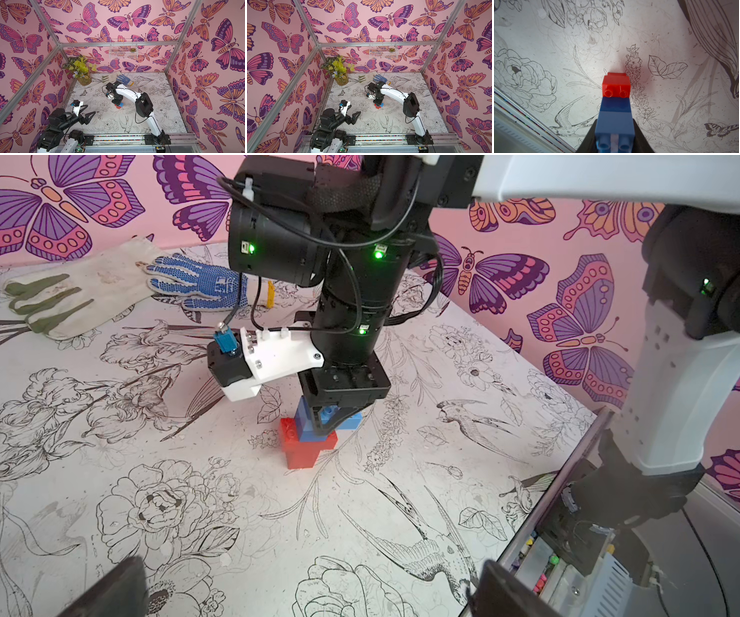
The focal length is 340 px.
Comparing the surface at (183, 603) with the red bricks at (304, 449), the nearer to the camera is the surface at (183, 603).
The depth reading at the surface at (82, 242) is 50 cm.
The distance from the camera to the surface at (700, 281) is 29 cm.
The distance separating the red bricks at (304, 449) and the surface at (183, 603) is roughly 18 cm.
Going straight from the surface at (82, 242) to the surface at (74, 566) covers 51 cm.
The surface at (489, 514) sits 48 cm from the camera.
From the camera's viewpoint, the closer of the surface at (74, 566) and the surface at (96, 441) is the surface at (74, 566).
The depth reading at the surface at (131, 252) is 53 cm.
